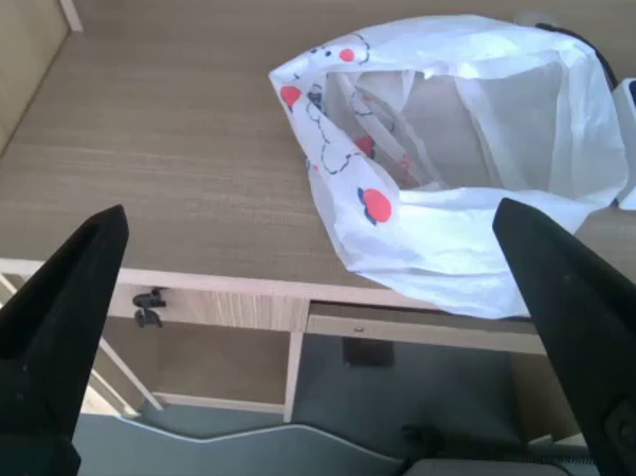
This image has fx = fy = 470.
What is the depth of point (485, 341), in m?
0.501
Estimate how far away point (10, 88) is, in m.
0.470
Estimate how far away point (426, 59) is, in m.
0.430
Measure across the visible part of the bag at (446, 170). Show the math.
True size ≈ 28.3 cm
Opposite edges: (321, 215), (613, 110)
Size in pixels = sqrt((613 - 321)^2 + (215 - 110)^2) = 310 px
